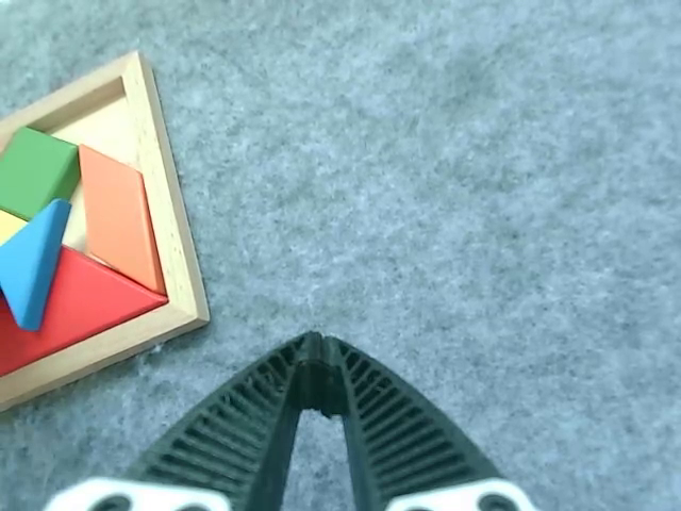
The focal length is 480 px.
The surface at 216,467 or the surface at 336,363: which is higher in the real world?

The surface at 216,467 is higher.

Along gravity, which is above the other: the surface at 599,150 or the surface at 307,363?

The surface at 307,363 is higher.

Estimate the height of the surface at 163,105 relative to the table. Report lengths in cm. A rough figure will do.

Its height is 0 centimetres.

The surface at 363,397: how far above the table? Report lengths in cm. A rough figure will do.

Its height is 5 centimetres.

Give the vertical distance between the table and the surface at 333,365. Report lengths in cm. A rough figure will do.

It's 4 centimetres up.

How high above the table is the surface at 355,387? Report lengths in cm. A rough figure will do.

Its height is 4 centimetres.

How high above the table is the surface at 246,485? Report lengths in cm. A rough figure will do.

It's 7 centimetres up.

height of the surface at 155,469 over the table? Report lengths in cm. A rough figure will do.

Its height is 7 centimetres.

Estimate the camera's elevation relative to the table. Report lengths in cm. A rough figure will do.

The camera is at 15 centimetres.

